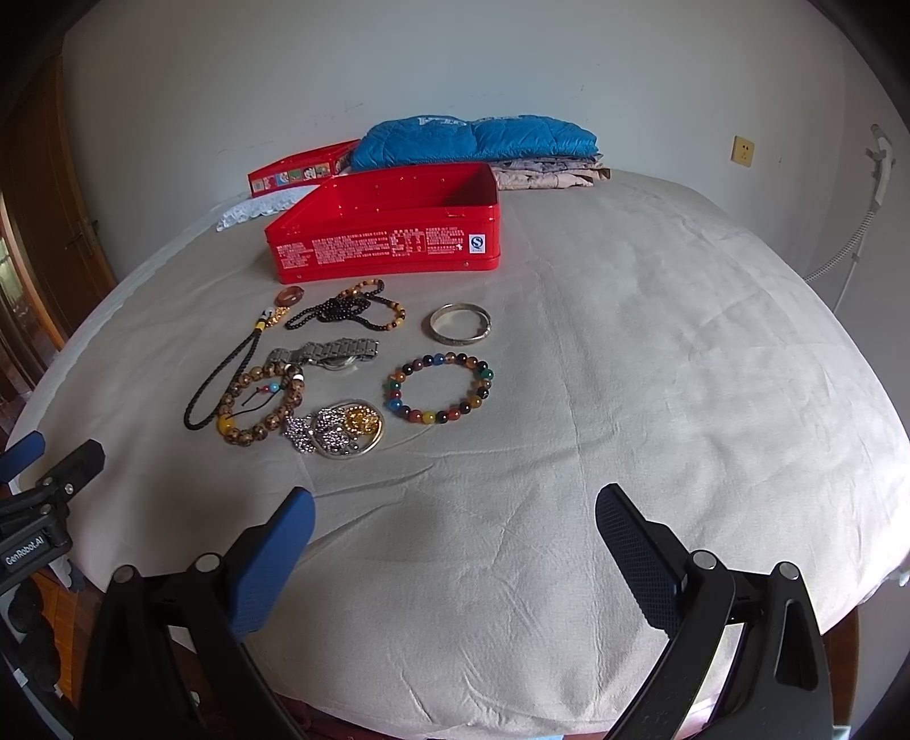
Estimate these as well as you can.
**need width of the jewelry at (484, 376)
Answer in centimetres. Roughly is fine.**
7 cm

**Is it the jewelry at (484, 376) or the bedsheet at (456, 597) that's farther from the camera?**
the jewelry

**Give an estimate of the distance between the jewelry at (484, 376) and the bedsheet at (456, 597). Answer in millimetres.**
138 mm

